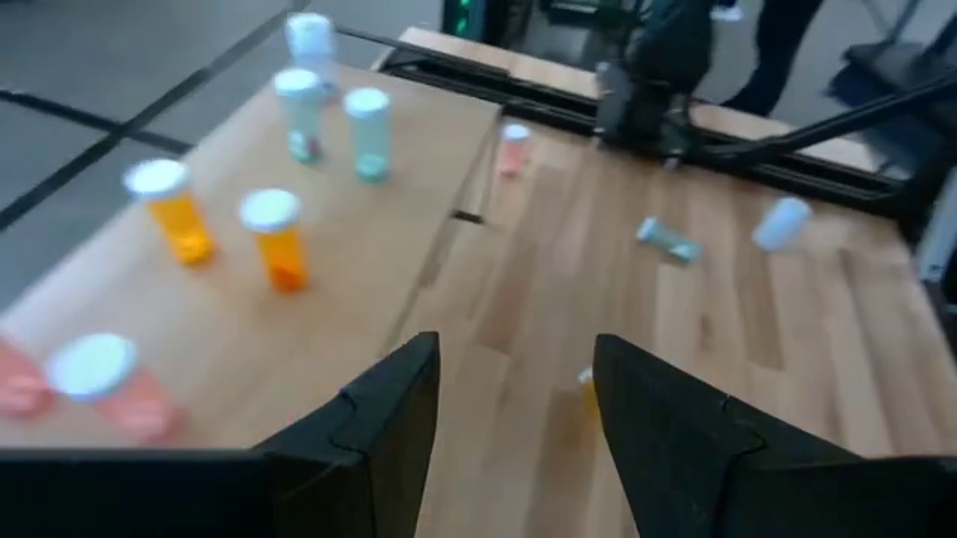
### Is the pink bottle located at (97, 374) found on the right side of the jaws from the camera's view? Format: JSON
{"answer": false}

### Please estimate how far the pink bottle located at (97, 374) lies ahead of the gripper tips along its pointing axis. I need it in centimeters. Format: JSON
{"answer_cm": 5.7}

